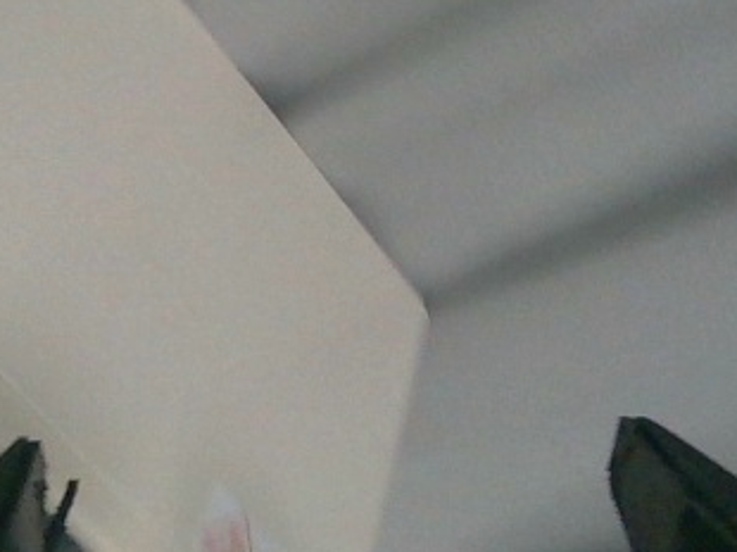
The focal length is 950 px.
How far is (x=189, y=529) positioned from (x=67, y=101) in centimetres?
12.0

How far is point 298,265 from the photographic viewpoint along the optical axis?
0.314 metres

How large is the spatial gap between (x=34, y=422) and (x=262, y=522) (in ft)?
0.237

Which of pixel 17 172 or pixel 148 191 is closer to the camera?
pixel 17 172

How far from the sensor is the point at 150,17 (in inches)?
11.90

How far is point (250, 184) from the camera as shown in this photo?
311 millimetres

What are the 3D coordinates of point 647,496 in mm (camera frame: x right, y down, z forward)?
(27, 22, 100)

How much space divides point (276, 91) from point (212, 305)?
0.402 feet

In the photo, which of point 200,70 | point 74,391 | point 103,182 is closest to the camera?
point 74,391

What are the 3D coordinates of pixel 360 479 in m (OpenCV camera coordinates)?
(-0.003, 0.061, 0.292)

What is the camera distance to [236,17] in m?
0.345

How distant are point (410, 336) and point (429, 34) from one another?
108mm

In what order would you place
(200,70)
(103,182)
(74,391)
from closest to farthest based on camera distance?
(74,391), (103,182), (200,70)

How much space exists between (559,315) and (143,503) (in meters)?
0.215

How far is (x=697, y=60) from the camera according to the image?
1.050 feet

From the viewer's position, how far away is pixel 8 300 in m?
0.204

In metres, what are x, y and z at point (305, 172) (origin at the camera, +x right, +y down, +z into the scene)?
(-0.023, -0.037, 0.340)

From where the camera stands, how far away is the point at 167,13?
311 millimetres

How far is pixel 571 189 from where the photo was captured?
0.362m

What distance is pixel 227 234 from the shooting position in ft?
0.953

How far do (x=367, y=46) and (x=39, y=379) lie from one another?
0.192m

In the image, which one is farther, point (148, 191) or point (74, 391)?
point (148, 191)
